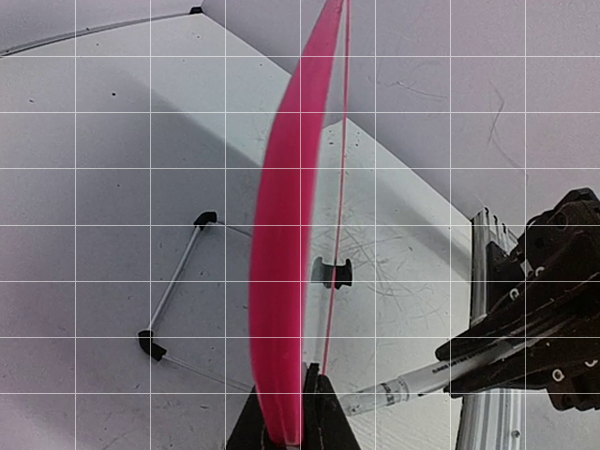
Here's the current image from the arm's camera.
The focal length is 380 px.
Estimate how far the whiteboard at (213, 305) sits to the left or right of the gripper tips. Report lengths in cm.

7 left

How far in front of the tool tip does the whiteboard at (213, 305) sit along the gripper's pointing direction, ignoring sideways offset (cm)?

18

